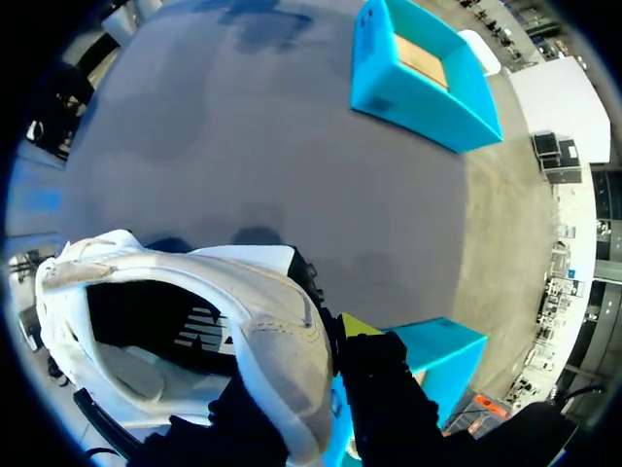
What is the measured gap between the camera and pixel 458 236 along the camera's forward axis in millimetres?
409

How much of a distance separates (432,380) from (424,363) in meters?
0.28

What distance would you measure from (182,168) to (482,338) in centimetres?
61.0

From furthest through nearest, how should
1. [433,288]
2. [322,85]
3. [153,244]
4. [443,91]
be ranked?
[433,288], [322,85], [153,244], [443,91]

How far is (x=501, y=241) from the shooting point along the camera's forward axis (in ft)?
5.23

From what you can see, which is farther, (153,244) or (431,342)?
(431,342)

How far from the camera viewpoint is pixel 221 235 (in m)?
0.27

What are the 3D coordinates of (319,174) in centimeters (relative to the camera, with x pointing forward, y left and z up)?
(30.4, 0.8, 9.9)

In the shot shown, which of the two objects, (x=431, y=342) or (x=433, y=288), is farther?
(x=433, y=288)

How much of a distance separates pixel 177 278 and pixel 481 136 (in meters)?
0.49

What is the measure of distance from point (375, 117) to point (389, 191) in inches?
5.72

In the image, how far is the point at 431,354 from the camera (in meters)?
0.26

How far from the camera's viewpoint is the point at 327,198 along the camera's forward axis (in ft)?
1.02

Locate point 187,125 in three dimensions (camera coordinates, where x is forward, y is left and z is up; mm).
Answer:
(234, 219, 182)

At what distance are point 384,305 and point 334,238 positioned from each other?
162 millimetres

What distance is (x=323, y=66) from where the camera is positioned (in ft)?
0.95

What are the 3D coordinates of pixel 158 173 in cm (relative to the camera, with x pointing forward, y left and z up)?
(22.8, 25.7, 10.2)

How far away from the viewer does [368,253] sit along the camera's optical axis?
33.9 centimetres

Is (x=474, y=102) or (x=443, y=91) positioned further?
(x=474, y=102)

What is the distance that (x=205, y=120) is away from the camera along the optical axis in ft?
0.80

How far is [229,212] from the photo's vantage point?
270 mm

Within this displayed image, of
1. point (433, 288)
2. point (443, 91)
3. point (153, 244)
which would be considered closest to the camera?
point (443, 91)

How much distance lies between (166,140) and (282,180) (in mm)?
213
